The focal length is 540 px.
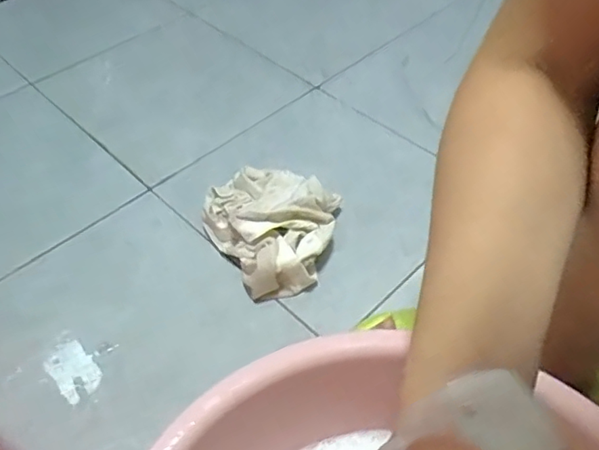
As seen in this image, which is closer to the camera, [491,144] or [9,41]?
[491,144]

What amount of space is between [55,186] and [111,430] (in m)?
0.321

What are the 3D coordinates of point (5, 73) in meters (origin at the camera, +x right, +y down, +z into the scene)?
(-0.414, -0.213, 0.738)

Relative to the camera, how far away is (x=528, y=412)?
227 mm

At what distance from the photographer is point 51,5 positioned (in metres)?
0.873

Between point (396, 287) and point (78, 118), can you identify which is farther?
point (78, 118)

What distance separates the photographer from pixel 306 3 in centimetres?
127.1

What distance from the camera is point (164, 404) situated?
48.9 cm

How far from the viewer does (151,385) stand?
494mm

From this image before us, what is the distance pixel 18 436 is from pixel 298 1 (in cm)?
109.4

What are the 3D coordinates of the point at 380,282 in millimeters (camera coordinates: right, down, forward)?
(84, 60, 567)

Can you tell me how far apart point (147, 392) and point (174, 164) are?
293 millimetres

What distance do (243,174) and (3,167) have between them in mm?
301

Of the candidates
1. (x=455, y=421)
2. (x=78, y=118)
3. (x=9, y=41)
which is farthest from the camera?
(x=9, y=41)

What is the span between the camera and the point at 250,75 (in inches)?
31.73

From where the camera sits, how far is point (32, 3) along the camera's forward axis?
0.865 meters

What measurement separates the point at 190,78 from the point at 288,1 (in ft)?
1.801

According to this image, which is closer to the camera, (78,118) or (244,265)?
(244,265)

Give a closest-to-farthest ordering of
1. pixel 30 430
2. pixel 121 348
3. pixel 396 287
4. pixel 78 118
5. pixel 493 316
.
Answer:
1. pixel 493 316
2. pixel 30 430
3. pixel 121 348
4. pixel 396 287
5. pixel 78 118

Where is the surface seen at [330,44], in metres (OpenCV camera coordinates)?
(0.078, -0.454, 1.359)

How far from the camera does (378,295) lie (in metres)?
0.559

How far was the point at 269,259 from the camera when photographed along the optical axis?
0.530m

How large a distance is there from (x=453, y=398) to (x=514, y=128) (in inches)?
5.65
